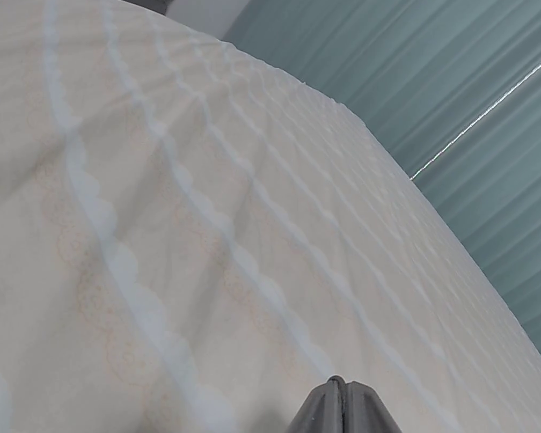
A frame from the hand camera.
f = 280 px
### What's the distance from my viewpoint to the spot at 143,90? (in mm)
259 millimeters

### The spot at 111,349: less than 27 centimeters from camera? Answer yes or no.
Yes

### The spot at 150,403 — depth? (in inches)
4.0 inches

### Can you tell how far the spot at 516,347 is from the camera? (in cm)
48.5 centimeters

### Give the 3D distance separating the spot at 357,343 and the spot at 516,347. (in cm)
67.0 centimeters

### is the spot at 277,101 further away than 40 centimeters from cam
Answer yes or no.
Yes

